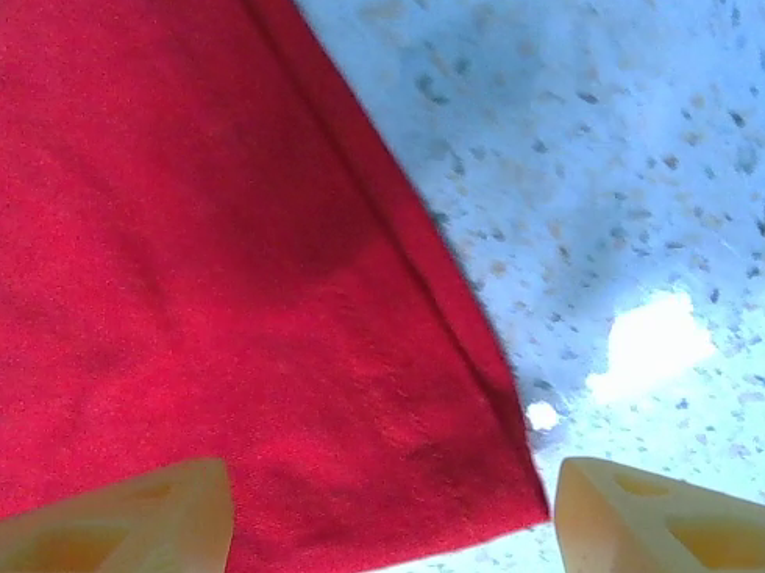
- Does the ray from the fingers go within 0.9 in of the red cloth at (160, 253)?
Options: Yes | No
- No
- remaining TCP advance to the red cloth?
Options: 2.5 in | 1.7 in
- 1.7 in
